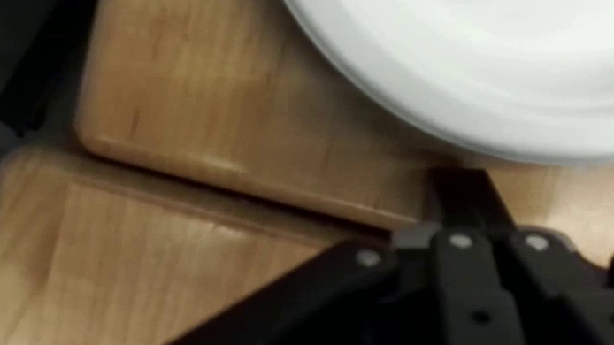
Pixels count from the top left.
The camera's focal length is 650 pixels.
Would you say the surface at (266,262) sits under 4.4 inches away from the camera?
Nope.
The surface at (567,18): less than 3 inches from camera?
Nope.
Find the distance between the surface at (33,206) and the camera. Report lengths in inches.
6.7 inches.
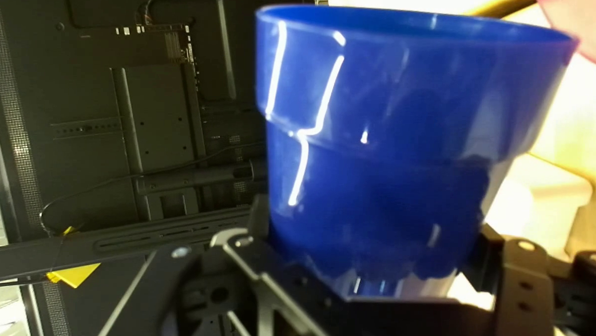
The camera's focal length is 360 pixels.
Would you say the surface at (580,109) sits under 3.6 inches away from the camera?
Nope.
The surface at (220,253): less than 10 inches from camera?
Yep.
Find the distance between the surface at (504,53) and the camera. Report lengths in inches.
2.9 inches.
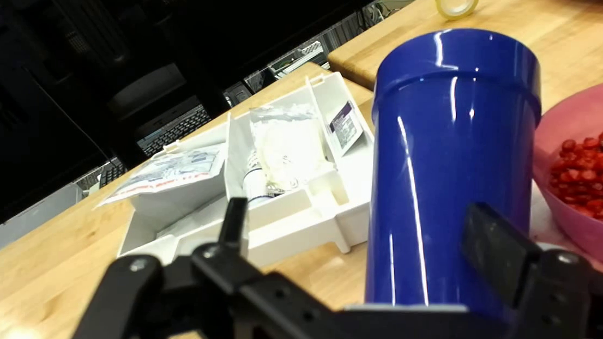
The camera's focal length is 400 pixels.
Would you say the surface at (397,37) sits under 10 inches away from the camera?
Nope.
The surface at (495,159): less than 10 inches from camera?
Yep.
Find the distance between the surface at (209,193) and the camera. Report lengths in inches.
14.0 inches.
